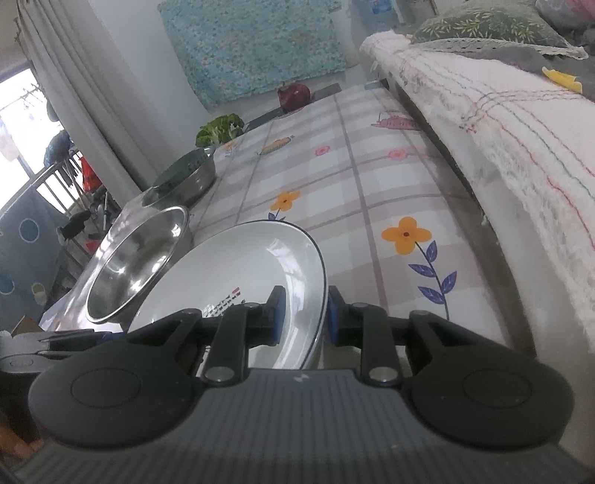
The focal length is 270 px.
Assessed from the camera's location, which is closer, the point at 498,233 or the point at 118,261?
the point at 498,233

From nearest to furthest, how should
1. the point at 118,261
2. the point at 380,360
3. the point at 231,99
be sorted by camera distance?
the point at 380,360 → the point at 118,261 → the point at 231,99

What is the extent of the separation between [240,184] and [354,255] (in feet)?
0.828

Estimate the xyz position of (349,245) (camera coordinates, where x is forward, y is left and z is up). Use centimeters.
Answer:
(22.5, -3.5, -1.0)

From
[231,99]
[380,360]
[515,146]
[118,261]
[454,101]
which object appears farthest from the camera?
[231,99]

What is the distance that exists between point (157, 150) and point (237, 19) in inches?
46.15

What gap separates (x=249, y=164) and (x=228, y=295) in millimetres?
303

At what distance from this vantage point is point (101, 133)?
152.6cm

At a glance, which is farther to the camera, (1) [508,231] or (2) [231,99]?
(2) [231,99]

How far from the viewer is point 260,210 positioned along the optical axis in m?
0.324

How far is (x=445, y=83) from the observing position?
248mm

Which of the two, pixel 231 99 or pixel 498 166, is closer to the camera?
pixel 498 166

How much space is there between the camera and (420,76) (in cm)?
29.8

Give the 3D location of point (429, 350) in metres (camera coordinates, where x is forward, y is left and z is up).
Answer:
(0.064, -0.033, -0.031)

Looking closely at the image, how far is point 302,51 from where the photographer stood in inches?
70.93

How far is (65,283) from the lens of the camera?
2015 mm

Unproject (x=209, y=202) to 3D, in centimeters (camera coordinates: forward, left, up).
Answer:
(41.9, 14.8, 4.5)

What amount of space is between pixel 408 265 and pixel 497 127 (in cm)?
11.8

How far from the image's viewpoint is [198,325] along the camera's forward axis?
0.281 ft

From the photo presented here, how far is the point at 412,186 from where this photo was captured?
0.801ft

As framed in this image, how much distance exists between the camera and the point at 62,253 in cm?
204.2

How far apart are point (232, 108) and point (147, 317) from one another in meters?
2.328

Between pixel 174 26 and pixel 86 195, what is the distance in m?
1.785
